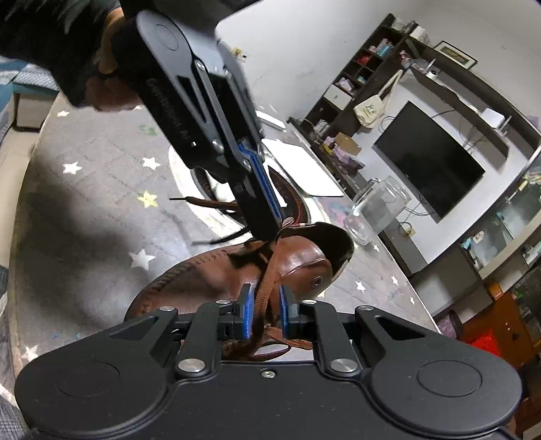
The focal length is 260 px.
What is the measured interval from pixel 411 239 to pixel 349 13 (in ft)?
7.539

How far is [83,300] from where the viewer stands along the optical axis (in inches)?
6.44

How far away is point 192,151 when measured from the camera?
0.114 metres

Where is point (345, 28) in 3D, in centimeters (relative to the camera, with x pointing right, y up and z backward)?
(74.9, 190.9, -198.4)

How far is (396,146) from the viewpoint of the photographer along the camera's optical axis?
228.8cm

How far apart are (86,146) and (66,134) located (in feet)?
0.146

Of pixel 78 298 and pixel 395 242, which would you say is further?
pixel 395 242

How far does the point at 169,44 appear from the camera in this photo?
96 millimetres

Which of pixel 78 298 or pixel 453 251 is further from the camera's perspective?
pixel 453 251

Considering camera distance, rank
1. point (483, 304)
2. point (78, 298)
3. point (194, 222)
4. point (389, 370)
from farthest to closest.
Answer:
point (483, 304) → point (194, 222) → point (78, 298) → point (389, 370)

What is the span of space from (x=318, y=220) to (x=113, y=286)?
378 mm

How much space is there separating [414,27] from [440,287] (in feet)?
8.215

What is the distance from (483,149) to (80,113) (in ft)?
8.550

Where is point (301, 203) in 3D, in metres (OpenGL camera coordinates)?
(0.060, 0.033, -0.499)

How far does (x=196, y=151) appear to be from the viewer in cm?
11.4

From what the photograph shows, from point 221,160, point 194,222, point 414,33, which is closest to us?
point 221,160

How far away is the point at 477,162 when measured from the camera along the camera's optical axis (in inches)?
66.29

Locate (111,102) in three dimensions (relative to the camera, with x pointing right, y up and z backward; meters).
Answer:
(-0.103, 0.077, -0.133)

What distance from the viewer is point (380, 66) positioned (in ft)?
6.839

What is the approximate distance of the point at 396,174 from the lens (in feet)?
7.605

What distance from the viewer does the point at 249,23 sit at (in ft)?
5.523

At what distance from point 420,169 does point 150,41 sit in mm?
2531
